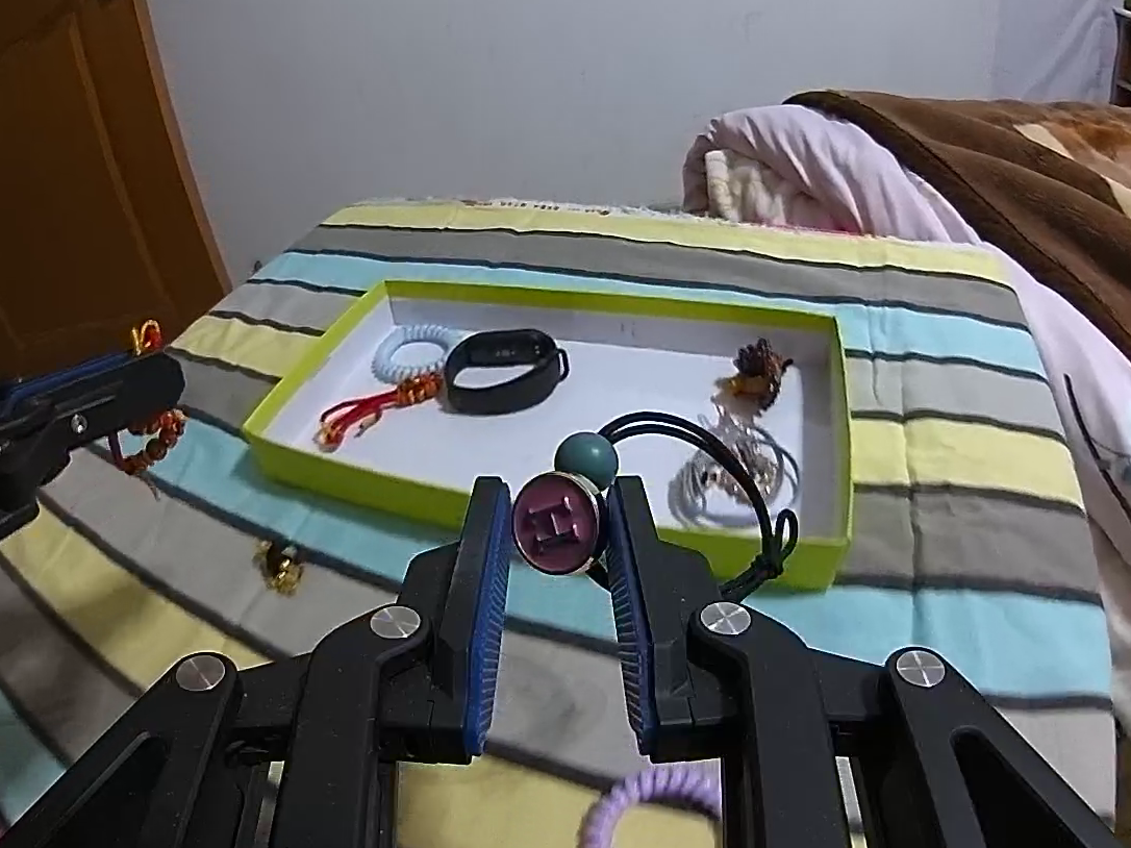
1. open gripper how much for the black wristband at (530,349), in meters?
I'd estimate 0.071 meters.
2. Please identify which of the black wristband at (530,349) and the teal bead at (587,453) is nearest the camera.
Closer: the teal bead
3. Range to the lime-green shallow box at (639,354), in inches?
It's roughly 14.2 inches from the lens.
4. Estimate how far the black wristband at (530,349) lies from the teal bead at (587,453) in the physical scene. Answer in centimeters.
It's about 23.1 centimeters.
